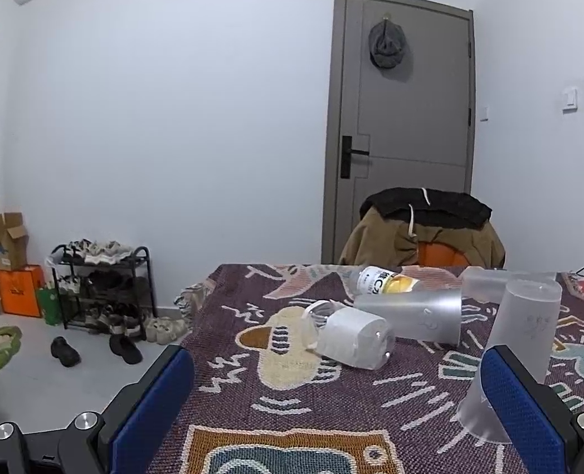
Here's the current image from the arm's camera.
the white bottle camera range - 0.4 m
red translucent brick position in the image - Not in the image
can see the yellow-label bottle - Yes
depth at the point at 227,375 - 0.4 m
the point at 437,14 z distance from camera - 1.6 m
